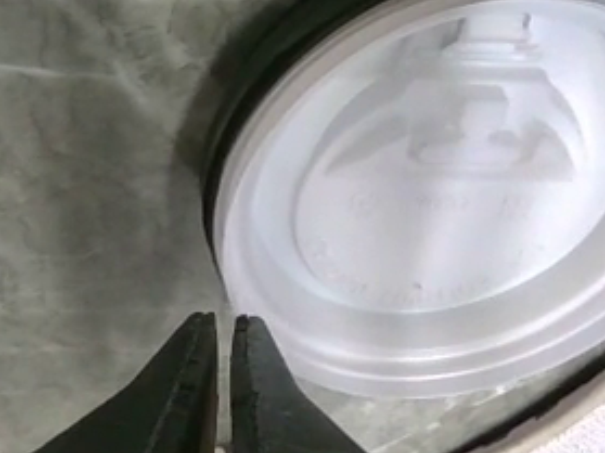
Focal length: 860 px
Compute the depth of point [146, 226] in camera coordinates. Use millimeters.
183 millimeters
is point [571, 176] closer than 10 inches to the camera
Yep
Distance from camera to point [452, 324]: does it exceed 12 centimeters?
Yep
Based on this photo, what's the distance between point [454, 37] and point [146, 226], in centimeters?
7.5 centimeters
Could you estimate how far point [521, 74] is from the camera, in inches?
6.5 inches
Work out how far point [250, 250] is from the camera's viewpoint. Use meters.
0.168 meters
